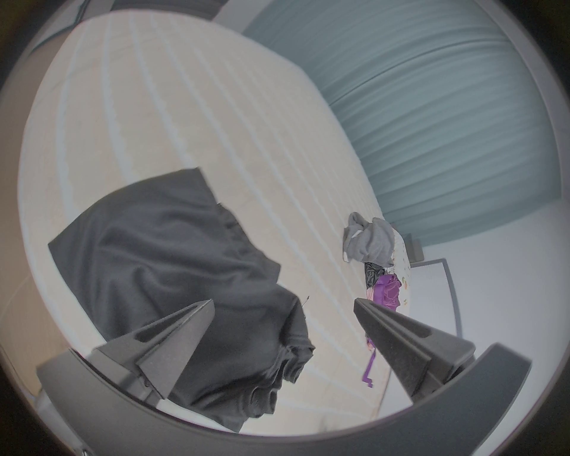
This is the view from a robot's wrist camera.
does the spot at (x=301, y=223) exceed 13cm in distance from the camera
(Y/N) Y
Report the point-to-point distance between the spot at (x=229, y=141) and the spot at (x=301, y=223). Roughly is fine. About 20cm apart.
Quick one: depth of the spot at (x=316, y=287)? Roughly is fine. 30cm, roughly.
